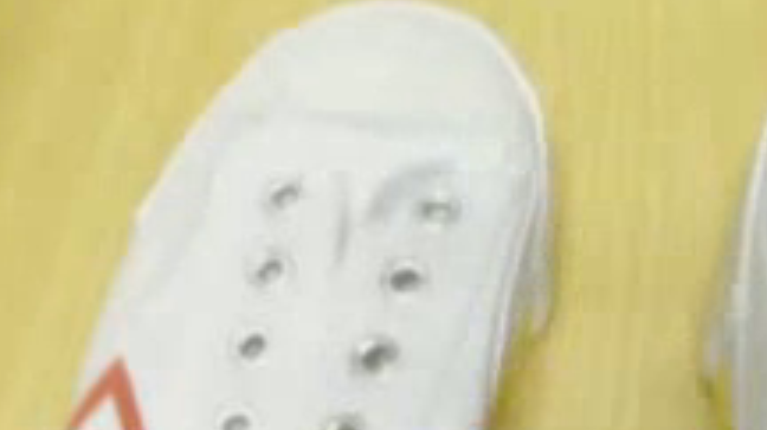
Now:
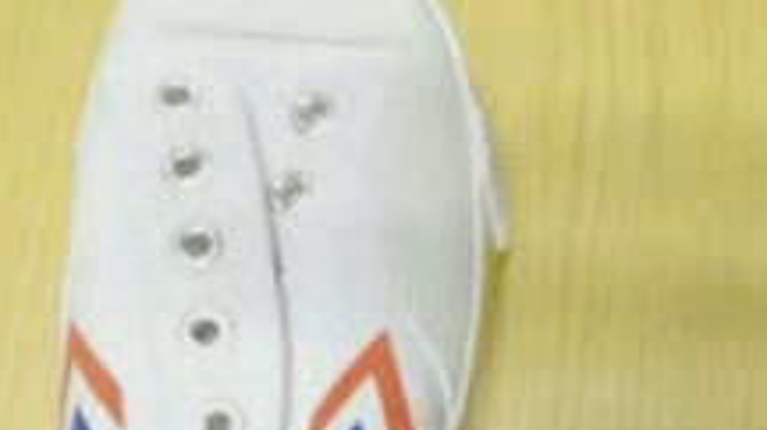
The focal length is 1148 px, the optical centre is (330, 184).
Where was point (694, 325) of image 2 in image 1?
out of view
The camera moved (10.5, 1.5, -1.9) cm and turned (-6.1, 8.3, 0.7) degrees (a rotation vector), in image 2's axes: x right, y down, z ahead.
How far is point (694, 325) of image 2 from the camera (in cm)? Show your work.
Match in image 1: out of view, so can't triangulate
Depth by eye ≈ 22.7 cm
